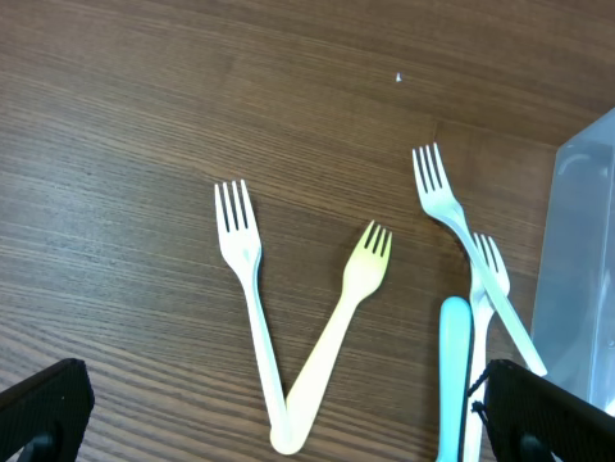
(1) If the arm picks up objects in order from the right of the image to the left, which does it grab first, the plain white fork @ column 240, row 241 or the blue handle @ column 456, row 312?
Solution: the blue handle
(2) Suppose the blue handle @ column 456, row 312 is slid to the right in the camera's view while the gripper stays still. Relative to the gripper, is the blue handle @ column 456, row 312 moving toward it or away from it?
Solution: away from it
